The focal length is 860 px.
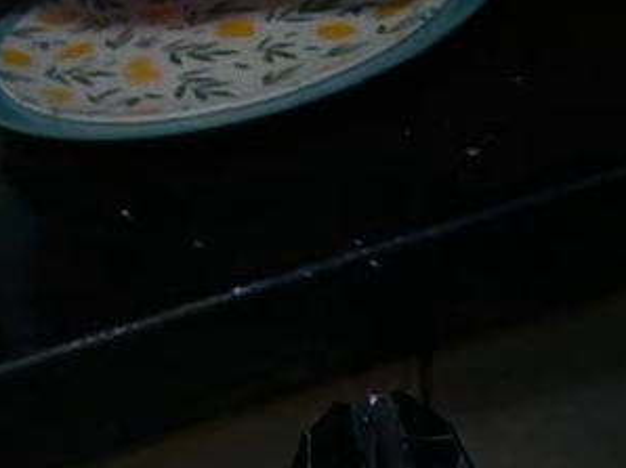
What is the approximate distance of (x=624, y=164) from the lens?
0.239 meters

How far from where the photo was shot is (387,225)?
0.237 metres

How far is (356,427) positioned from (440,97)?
0.207m

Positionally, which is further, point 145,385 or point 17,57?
point 17,57

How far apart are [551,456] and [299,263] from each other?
153mm

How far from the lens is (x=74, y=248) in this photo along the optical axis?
0.256 m

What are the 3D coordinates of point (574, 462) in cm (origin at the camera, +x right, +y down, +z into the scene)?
(10.3, 9.0, 32.7)

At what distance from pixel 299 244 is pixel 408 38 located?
9.7 centimetres

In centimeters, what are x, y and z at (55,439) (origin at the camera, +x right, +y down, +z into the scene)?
(-7.3, 5.9, 23.6)

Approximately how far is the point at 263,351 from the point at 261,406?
0.109ft

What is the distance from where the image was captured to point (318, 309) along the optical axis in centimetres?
23.7

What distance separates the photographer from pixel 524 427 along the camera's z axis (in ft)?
1.007

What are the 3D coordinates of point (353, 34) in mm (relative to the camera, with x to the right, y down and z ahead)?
(15, -72, 316)

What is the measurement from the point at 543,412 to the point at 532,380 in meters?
0.019

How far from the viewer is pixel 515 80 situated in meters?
0.284

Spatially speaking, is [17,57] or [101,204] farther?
[17,57]

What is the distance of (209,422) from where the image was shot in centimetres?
26.9

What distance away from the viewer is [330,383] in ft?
0.850

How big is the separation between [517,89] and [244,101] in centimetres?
8.8

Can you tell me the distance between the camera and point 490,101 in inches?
10.92
